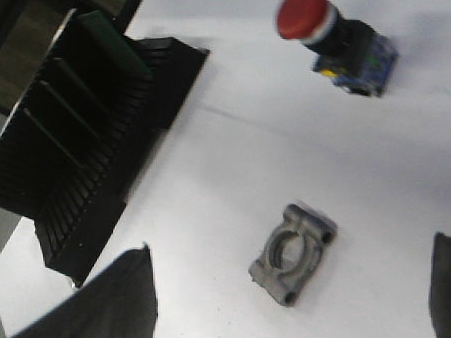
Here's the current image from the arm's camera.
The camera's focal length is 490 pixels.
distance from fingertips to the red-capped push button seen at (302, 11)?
About 19.3 cm.
